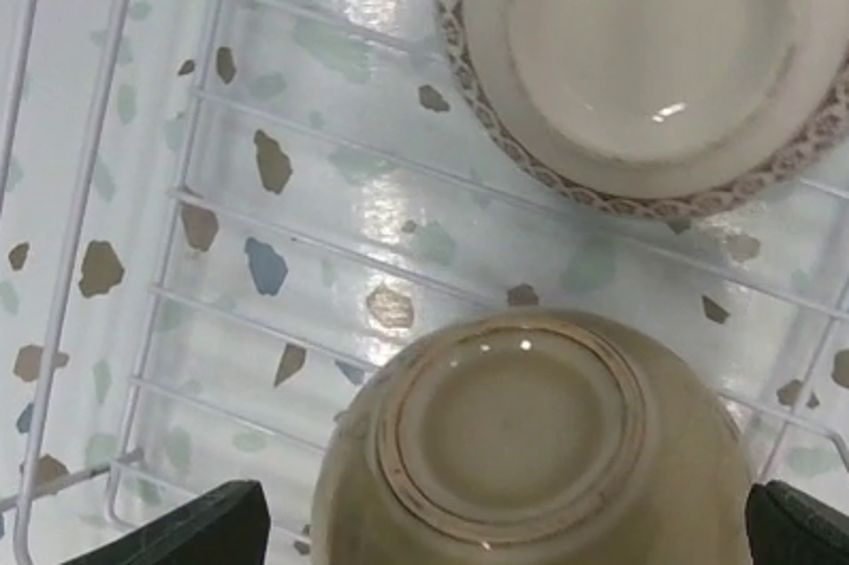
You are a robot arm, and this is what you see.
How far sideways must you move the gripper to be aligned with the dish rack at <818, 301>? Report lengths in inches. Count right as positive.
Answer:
3.7
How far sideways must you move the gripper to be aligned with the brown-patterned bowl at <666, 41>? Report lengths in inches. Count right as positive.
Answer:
1.1
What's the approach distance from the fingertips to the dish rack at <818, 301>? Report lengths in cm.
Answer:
10.0
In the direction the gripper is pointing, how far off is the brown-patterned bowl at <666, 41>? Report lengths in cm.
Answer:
6.1
